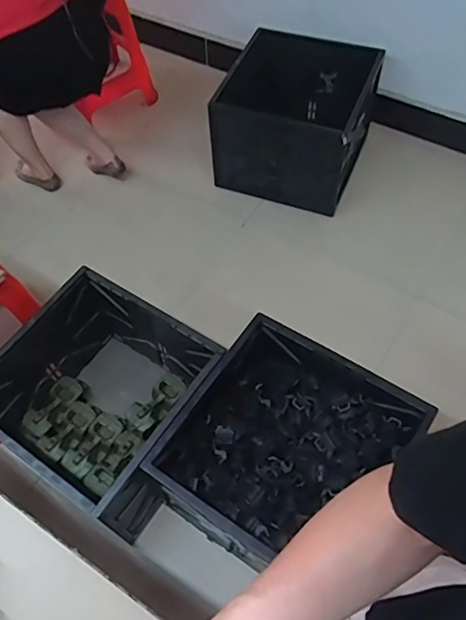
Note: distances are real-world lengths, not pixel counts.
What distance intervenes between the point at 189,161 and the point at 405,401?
3.742ft

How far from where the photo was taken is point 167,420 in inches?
42.23

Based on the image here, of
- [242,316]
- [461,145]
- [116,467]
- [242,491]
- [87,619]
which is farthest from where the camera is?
[461,145]

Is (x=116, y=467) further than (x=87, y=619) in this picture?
Yes

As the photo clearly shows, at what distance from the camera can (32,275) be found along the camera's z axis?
1665 mm

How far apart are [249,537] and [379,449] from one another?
0.336m

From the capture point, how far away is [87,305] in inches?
53.10

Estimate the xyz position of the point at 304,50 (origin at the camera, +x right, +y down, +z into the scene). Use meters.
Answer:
(0.218, -0.797, 1.679)

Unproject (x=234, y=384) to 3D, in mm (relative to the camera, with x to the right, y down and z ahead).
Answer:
(4, 176, 1250)

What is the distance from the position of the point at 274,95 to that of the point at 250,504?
1.349 m

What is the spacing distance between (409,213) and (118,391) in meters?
1.103

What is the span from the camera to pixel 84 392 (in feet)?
4.712

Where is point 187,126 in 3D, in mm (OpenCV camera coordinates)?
(-169, -679, 1998)

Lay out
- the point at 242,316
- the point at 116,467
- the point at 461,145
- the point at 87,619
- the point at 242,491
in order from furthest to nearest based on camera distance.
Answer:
the point at 461,145 > the point at 242,316 > the point at 116,467 > the point at 242,491 > the point at 87,619

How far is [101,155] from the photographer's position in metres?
1.748

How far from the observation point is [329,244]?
65.88 inches

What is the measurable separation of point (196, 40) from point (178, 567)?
1794 mm

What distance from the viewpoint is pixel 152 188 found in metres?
1.766

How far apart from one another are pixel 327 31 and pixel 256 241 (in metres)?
0.769

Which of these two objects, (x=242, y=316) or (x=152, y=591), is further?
(x=242, y=316)

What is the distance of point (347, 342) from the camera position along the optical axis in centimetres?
164.5

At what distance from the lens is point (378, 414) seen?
1141 mm
